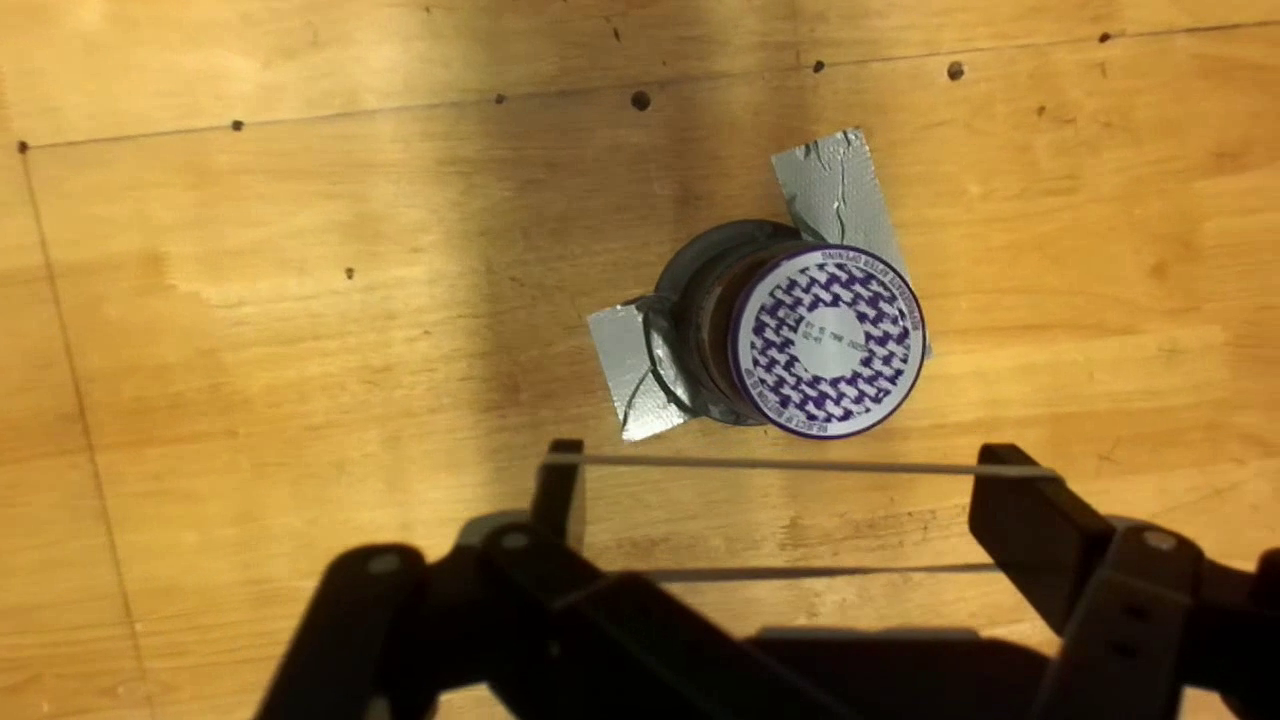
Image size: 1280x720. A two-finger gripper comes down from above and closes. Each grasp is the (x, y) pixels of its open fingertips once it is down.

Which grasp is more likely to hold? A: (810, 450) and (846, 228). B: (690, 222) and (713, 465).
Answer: A

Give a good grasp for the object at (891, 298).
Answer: [[771, 450], [835, 220]]

